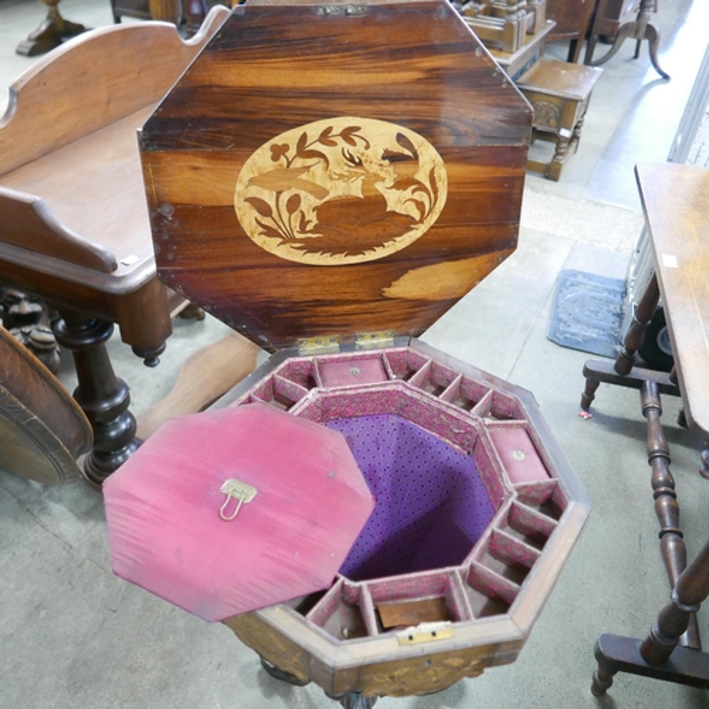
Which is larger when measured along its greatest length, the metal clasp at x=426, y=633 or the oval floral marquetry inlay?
the oval floral marquetry inlay
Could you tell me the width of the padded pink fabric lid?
0.262 meters
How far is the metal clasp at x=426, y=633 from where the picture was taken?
0.969 meters
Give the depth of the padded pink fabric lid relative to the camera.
1.035 meters
